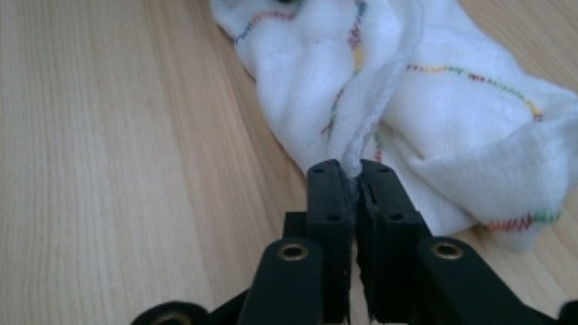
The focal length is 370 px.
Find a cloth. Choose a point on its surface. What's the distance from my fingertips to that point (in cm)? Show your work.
Where the fingertips would meet: at (346, 185), depth: about 11.2 cm
Cloth: at (424, 108), depth: about 14.0 cm
Ahead = object depth - fingertip depth = 14.0 - 11.2 = 2.8 cm
Right of the fingertips: about 3.2 cm
Down from the fingertips: about -2.7 cm
Straight-line distance = sqrt(ahead^2 + right^2 + down^2) = sqrt(2.8^2 + 3.2^2 + (-2.7)^2) = 5.0 cm
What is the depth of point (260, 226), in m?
0.145
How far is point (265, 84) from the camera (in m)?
0.154
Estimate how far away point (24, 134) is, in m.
0.147
